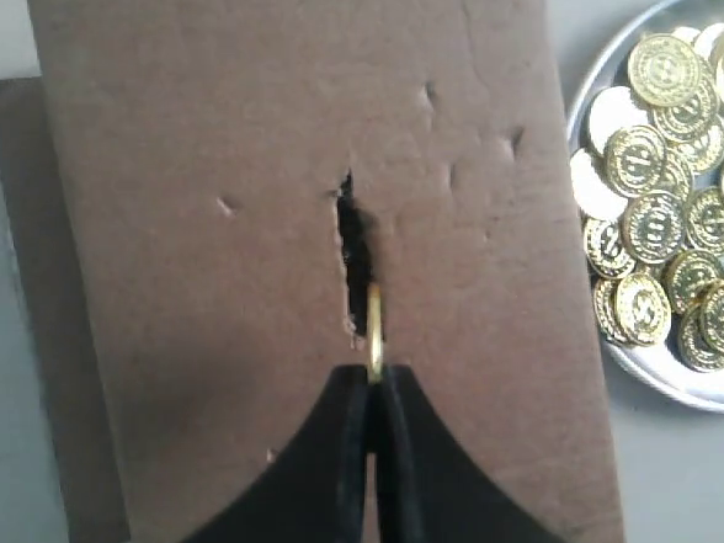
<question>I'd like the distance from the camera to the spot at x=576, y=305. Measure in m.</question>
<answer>0.17</answer>
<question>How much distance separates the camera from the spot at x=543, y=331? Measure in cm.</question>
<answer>17</answer>
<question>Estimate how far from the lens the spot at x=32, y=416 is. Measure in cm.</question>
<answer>25</answer>
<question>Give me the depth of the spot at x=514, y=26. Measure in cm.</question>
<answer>16</answer>
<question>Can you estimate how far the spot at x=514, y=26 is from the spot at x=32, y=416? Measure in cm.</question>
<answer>23</answer>
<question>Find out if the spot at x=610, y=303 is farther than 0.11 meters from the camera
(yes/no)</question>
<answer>yes</answer>
